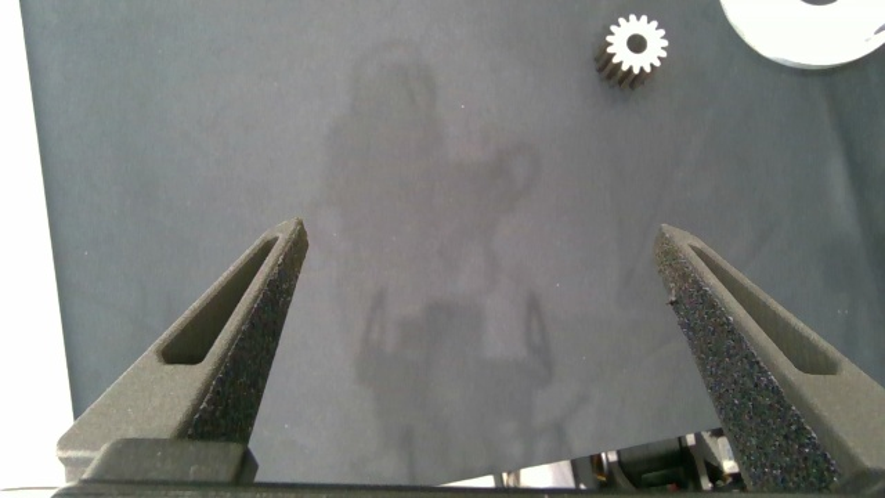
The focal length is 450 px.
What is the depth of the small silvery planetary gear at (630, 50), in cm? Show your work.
Physical span ~ 4.1 cm
Endpoints: (606, 38), (659, 65)
Span in the image = sqrt((659 - 606)**2 + (65 - 38)**2) = 59 px
Depth = focal length * physical span / span in the image = 450 * 4.1 / 59 = 31.3 cm
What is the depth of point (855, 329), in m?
0.320
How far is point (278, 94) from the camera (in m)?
0.331
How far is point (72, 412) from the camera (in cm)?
31.0
